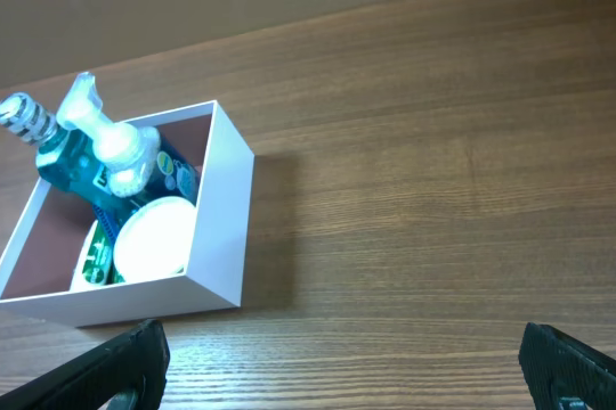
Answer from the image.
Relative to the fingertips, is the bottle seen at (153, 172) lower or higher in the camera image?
The bottle seen at (153, 172) is higher in the camera image.
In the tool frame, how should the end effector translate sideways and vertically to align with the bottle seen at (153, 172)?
Move 187 mm left and 44 mm down.
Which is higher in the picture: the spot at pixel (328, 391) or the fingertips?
In the picture, the fingertips appear higher than the spot at pixel (328, 391).
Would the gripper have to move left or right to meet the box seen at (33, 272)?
The box? left.
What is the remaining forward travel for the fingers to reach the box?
That'd be 217 mm.
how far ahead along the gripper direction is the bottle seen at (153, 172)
The bottle seen at (153, 172) is 249 mm ahead.
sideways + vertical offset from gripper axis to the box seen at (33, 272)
The gripper should go 308 mm left and 134 mm down.
